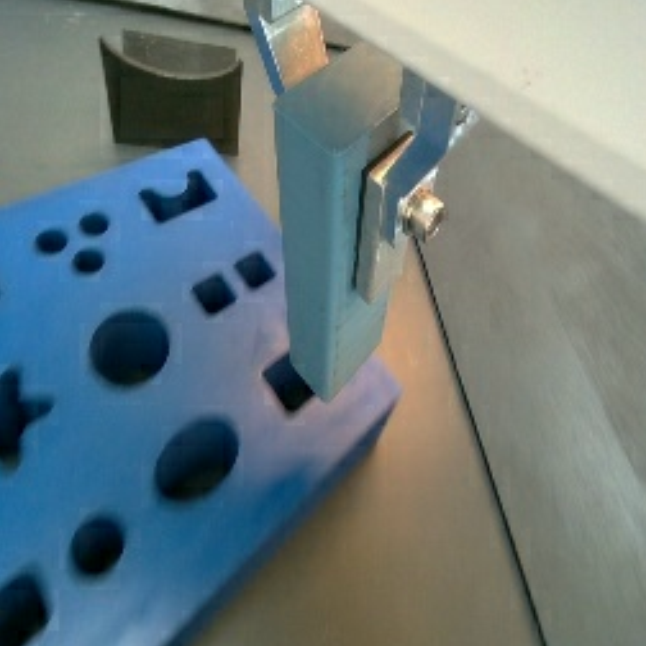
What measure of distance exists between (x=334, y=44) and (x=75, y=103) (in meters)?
0.355

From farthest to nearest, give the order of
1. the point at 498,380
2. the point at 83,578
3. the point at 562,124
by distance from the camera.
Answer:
the point at 498,380
the point at 83,578
the point at 562,124

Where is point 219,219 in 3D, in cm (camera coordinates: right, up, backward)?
(-7.6, 5.7, -29.3)

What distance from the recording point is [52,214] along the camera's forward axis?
26.1 cm

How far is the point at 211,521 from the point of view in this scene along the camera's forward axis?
0.190 meters

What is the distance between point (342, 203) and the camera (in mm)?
113

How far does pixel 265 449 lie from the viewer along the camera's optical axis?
0.214 metres

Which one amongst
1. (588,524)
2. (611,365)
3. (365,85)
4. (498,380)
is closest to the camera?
(365,85)

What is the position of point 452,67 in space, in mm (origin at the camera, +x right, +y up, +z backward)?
(22, 32, -67)

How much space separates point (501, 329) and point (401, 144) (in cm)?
25.0

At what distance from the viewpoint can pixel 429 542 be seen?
261 mm

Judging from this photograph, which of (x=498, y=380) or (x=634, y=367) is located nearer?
(x=634, y=367)

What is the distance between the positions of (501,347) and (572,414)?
63 mm

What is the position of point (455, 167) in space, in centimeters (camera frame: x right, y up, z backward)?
(13.6, 12.0, -41.4)

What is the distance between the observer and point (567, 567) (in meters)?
0.248

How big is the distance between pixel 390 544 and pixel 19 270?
0.259m

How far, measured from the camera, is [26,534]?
171 millimetres

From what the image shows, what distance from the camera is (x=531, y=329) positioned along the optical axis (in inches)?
12.24

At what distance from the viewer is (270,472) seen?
208 mm

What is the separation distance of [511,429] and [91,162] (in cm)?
39.8

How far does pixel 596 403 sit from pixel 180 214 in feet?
1.029

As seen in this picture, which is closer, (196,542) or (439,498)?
(196,542)

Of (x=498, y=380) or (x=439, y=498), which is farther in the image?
(x=498, y=380)
